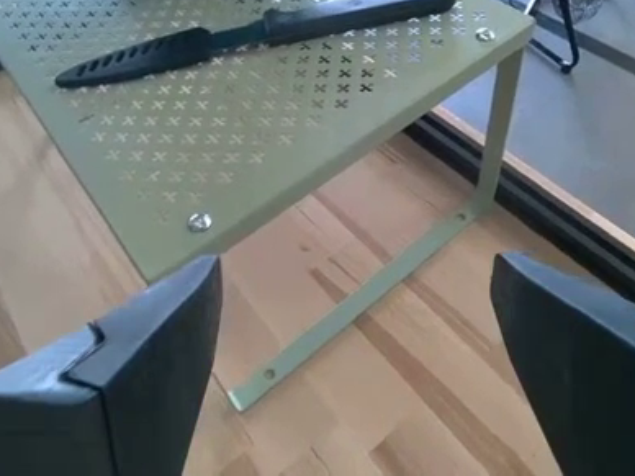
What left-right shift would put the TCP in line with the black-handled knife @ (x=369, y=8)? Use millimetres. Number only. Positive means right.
17
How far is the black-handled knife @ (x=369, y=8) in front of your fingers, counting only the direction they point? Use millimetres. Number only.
198
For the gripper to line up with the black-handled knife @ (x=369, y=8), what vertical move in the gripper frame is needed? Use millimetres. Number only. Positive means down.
-43
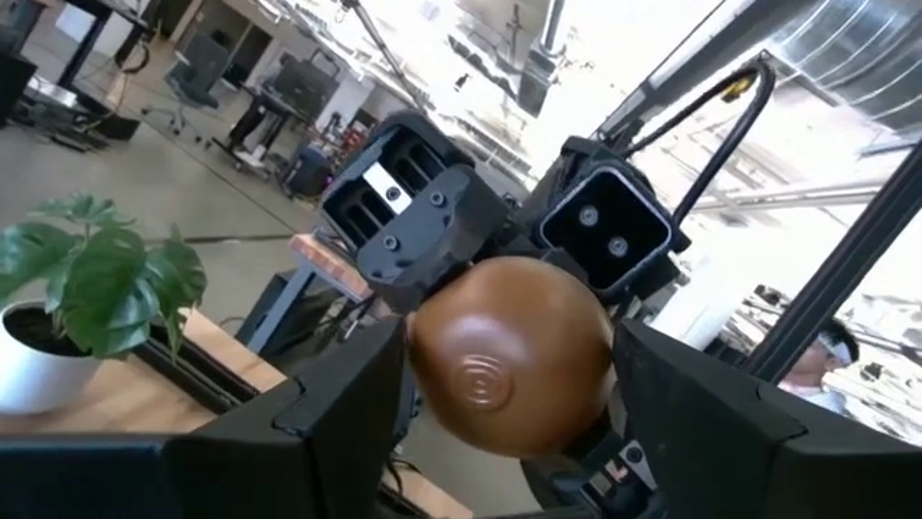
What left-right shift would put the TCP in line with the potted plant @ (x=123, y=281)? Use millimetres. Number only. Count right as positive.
-313
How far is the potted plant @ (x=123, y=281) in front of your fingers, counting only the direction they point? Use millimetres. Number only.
281
